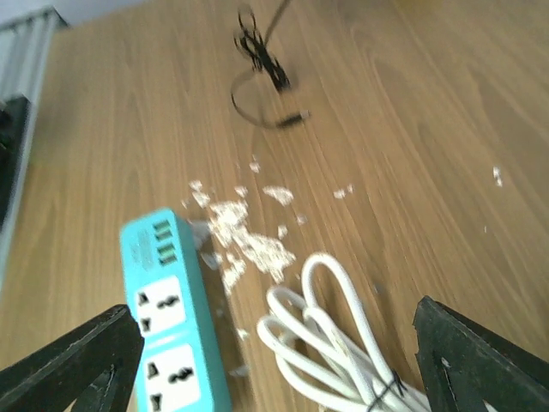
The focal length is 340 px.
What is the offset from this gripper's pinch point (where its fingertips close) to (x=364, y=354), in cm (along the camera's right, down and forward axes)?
(5.4, 5.6, 10.7)

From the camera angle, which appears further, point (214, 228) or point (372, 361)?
point (214, 228)

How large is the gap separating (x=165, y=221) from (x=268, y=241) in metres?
0.085

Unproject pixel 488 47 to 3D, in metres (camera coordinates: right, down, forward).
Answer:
(0.211, -0.159, 0.330)

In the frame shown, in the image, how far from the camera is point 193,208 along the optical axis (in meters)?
0.307

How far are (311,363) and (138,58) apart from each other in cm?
43.0

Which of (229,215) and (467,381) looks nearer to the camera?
(467,381)

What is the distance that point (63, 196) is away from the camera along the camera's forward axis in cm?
34.6

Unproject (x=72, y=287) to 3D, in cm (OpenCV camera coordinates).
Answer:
(-17.9, 7.0, 29.2)

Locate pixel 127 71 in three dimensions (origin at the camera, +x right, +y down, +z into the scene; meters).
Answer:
(-0.193, -0.176, 0.432)

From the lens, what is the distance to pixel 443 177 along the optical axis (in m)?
0.272

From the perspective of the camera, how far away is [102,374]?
8.0cm

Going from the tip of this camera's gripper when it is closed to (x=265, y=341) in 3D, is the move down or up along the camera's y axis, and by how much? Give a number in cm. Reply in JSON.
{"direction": "down", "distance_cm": 4.8}

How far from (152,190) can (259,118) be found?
0.422ft

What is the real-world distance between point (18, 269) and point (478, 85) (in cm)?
46.4

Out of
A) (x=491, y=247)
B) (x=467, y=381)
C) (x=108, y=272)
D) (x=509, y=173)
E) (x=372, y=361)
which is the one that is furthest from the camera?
(x=108, y=272)

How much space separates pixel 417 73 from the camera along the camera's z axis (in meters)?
0.331

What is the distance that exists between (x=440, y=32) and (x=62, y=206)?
435mm

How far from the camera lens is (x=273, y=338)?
7.93 inches

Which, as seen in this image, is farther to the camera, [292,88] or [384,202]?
[292,88]

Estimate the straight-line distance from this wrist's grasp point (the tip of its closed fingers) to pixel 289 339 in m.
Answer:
0.152

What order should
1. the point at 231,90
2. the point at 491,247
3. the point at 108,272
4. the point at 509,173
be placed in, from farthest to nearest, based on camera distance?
the point at 231,90 → the point at 108,272 → the point at 509,173 → the point at 491,247

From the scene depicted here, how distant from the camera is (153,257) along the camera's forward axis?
0.832 feet

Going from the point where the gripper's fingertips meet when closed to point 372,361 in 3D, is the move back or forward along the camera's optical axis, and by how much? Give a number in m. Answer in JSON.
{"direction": "forward", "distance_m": 0.107}

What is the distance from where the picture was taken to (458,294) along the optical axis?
0.228 metres

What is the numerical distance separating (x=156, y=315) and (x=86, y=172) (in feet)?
0.679

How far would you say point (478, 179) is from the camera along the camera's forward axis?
10.42 inches
